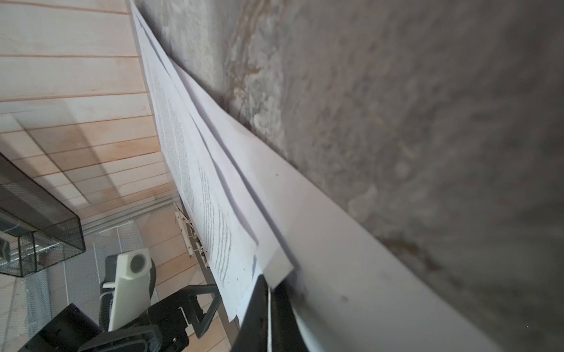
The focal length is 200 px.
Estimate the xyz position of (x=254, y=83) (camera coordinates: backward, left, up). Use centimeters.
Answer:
(-6.8, 0.5, 2.9)

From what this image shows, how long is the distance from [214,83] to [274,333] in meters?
0.101

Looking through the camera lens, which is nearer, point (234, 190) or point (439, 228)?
point (439, 228)

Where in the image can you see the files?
(213, 213)

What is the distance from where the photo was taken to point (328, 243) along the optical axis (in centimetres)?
5.8

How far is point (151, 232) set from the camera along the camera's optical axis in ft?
2.512

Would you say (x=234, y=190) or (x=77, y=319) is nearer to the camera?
(x=234, y=190)

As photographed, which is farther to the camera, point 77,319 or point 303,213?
point 77,319

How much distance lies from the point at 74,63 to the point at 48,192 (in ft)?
1.066

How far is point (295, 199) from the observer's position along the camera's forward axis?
2.57 inches

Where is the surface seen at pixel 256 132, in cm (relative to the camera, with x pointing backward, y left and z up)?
(-7.7, 0.5, 1.5)

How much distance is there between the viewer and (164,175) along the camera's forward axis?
27.73 inches

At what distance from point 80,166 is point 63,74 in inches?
10.09

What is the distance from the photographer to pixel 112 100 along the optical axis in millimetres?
426

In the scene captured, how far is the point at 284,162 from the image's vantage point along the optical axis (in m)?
0.065

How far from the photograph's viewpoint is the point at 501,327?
0.030 meters

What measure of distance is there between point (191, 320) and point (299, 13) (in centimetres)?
35.0

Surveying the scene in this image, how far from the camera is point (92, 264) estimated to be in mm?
562
